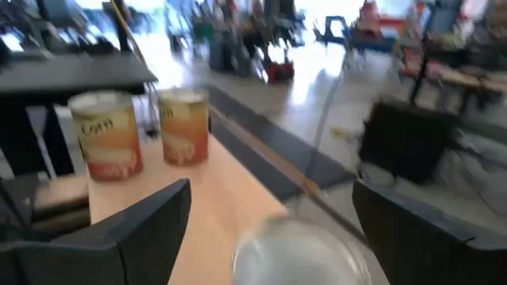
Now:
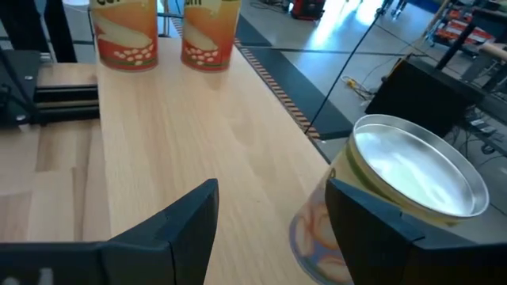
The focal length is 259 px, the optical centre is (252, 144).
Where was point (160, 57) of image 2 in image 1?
[145, 163]
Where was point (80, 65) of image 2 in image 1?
[74, 179]
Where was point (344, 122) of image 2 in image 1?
[339, 168]
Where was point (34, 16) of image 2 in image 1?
[32, 139]
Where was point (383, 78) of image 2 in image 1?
[364, 122]
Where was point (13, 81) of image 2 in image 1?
[10, 211]
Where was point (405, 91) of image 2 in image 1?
[388, 129]
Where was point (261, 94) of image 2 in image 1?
[241, 178]
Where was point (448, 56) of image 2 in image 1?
[417, 90]
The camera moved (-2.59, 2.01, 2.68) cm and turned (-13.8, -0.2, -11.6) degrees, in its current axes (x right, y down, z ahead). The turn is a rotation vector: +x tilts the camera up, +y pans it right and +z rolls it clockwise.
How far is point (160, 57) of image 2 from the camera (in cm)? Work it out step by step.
Same point in image 1: (145, 163)
Lens distortion: small
With the camera's turn undone = (145, 163) rotated by (13.8, 0.2, 11.6) degrees = (148, 78)
Parallax in y = 78 - 57 = 21 px
Pixels from centre = 78 - 144 = -66 px
Depth = (focal length × move down - pixels from centre × move ahead) / parallax = (259 × 2.01 - (-66) × 2.68) / 21 = (520.59 - (-176.88)) / 21 = 697.47 / 21 = 33.2 cm
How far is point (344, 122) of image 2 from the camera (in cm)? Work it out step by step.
Same point in image 1: (339, 168)
Lens distortion: small
With the camera's turn undone = (339, 168) rotated by (13.8, 0.2, 11.6) degrees = (340, 123)
Parallax in x = 340 - 344 = -4 px, too small to triangulate
Estimated depth ≈ 198.4 cm
